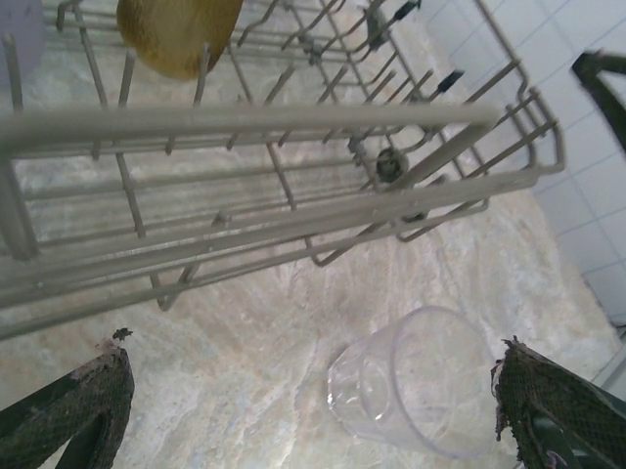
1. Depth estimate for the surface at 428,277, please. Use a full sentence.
The z-distance from the camera to the surface at 428,277 is 0.370 meters.
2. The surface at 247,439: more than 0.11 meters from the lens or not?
Yes
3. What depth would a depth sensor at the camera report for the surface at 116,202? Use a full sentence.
From the lens, the surface at 116,202 is about 0.262 meters away.
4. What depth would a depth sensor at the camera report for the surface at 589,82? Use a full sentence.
Along the camera's viewing axis, the surface at 589,82 is 0.240 meters out.
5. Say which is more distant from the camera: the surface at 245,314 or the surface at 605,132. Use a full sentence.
Of the surface at 245,314 and the surface at 605,132, the one farther from the camera is the surface at 605,132.
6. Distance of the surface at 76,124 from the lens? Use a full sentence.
From the viewpoint of this photo, the surface at 76,124 is 0.061 meters away.
